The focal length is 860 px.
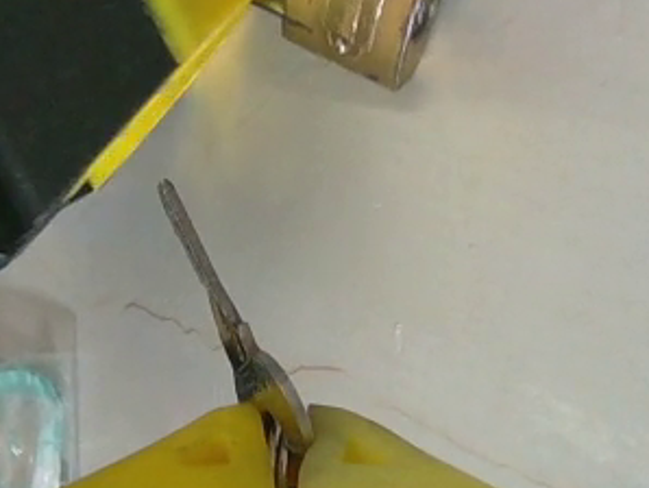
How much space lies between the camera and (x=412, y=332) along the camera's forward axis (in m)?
0.163

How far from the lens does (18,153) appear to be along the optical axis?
0.420 ft

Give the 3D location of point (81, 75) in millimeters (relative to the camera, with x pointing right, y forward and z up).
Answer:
(-38, 130, 26)

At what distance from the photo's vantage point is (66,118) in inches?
5.10

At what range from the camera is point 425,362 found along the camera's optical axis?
0.161 m

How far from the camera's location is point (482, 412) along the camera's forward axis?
0.494ft

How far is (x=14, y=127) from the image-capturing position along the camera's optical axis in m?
0.127

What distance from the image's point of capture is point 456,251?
155 mm

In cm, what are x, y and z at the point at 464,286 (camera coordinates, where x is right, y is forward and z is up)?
(2.4, 15.3, -0.7)

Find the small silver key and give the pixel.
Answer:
(221, 293)

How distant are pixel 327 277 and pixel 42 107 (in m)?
0.075

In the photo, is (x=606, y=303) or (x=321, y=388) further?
(x=321, y=388)

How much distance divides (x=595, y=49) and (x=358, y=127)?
5.5 centimetres

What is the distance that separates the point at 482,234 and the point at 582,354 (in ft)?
0.087

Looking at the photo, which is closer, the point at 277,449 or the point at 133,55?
the point at 277,449

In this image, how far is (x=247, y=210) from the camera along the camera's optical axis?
0.673 ft

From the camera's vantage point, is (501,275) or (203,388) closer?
(501,275)

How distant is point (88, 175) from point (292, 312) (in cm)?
6.9

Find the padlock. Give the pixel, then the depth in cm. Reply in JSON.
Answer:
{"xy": [369, 9], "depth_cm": 14.8}
